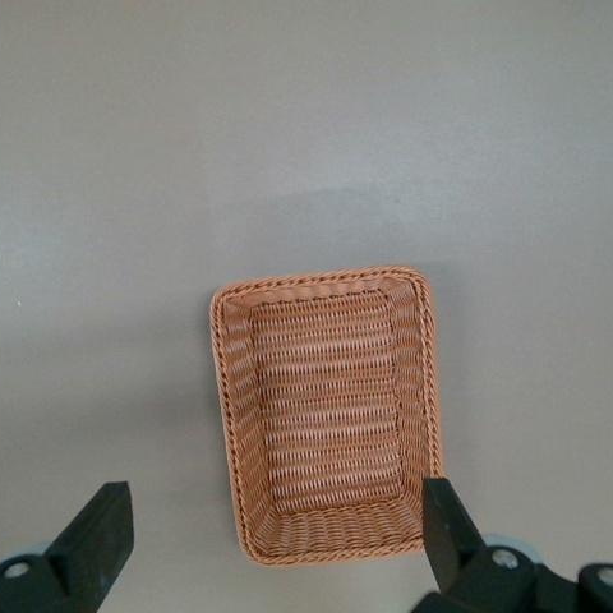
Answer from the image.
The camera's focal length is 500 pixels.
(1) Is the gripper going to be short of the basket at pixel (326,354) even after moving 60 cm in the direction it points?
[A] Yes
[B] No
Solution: [B] No
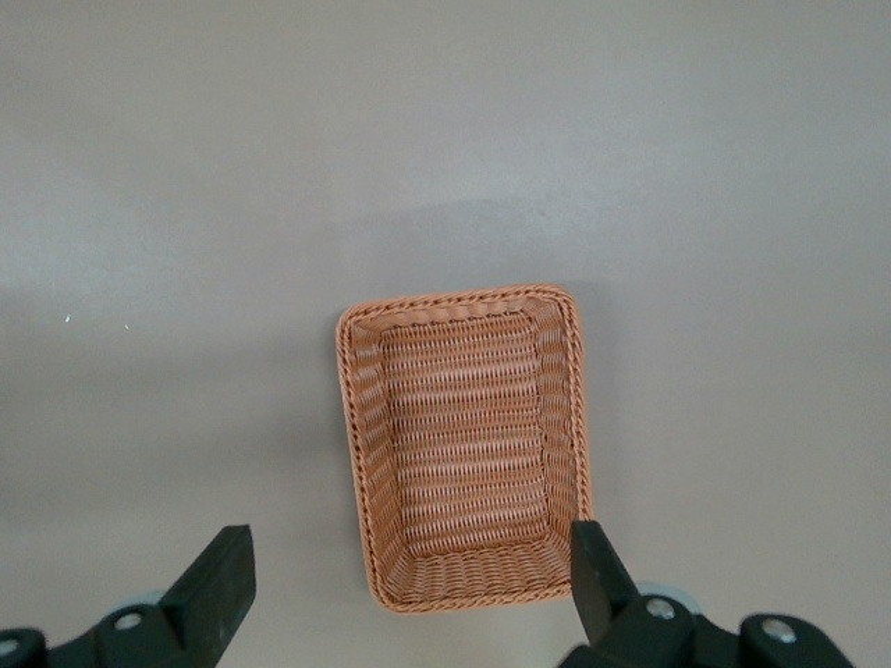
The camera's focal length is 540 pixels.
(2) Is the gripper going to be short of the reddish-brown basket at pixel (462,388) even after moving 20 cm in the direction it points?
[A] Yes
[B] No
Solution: [A] Yes
